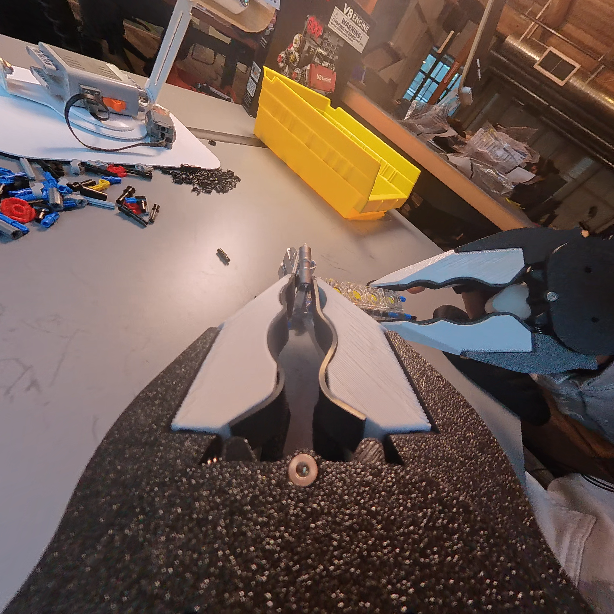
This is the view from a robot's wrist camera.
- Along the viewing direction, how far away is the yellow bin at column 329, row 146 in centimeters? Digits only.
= 41.6
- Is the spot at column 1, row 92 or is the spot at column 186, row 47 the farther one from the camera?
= spot at column 186, row 47
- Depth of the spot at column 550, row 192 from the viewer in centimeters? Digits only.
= 377.2
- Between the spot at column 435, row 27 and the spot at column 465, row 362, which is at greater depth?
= spot at column 435, row 27
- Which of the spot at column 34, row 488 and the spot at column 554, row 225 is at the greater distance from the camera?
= spot at column 554, row 225
